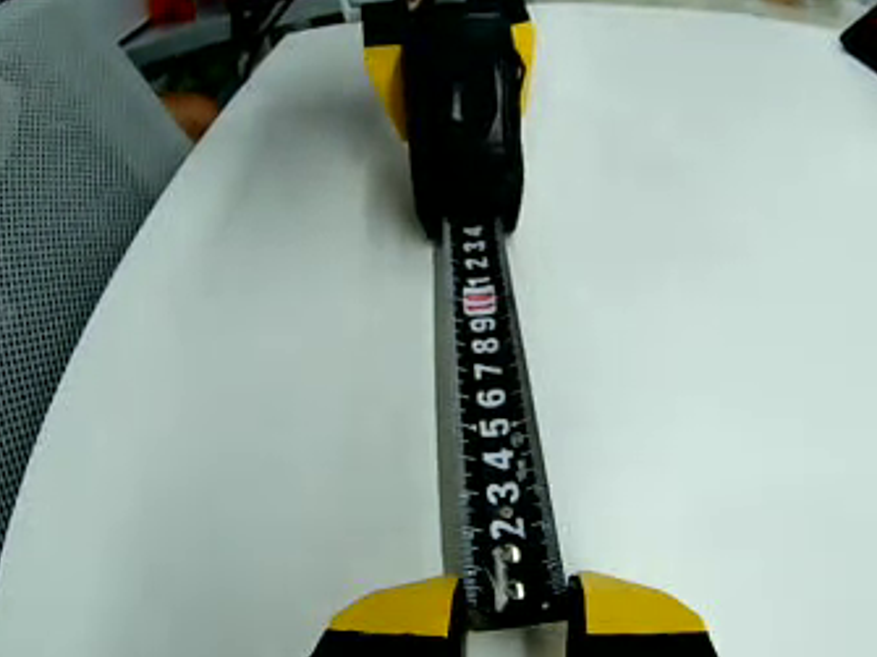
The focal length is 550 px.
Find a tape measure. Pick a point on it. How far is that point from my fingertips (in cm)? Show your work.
Where the fingertips would meet: pixel (536, 555), depth ≈ 12.5 cm
Tape measure: pixel (501, 540), depth ≈ 12.1 cm
Ahead = object depth - fingertip depth = 12.1 - 12.5 = -0.4 cm
Right of the fingertips ≈ -0.8 cm
Down from the fingertips ≈ -0.7 cm
Straight-line distance = √(ahead² + right² + down²) = √((-0.4)² + (-0.8)² + (-0.7)²) = 1.1 cm
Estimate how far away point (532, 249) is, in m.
0.218
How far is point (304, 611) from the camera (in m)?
0.117
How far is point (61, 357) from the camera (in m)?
0.194
